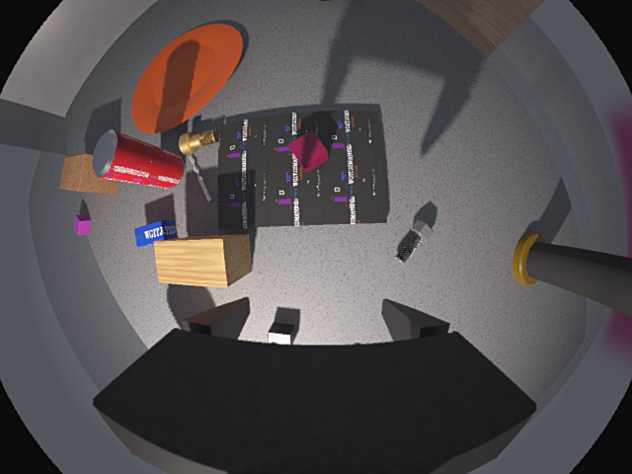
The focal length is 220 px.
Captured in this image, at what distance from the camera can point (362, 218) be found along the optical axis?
0.794ft

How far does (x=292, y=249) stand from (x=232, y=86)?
10.18 inches

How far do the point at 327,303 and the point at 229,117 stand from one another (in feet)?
0.945

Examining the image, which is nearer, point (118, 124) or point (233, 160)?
point (233, 160)

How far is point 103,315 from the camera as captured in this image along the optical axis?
52.70 inches

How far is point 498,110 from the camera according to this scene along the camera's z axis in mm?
223

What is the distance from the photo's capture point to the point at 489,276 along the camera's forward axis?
9.74 inches

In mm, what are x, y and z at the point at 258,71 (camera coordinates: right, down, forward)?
(-86, -245, 246)

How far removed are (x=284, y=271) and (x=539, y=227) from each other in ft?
1.441

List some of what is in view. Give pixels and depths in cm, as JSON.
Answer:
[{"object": "block", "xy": [281, 333], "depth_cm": 24.3}, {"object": "box", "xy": [155, 232], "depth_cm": 24.0}, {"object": "bolt", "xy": [197, 140], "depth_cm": 23.5}, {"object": "book", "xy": [291, 192], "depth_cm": 24.5}]

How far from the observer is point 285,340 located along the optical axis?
243 mm

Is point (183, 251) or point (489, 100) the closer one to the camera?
point (183, 251)

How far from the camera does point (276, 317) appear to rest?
0.271 meters

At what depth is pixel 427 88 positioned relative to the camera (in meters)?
0.232

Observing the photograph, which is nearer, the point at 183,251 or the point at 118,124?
the point at 183,251

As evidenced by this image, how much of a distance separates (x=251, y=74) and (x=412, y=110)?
23.7 cm

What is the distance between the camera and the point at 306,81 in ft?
0.799

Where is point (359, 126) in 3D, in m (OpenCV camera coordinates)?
(0.053, -0.133, 0.233)
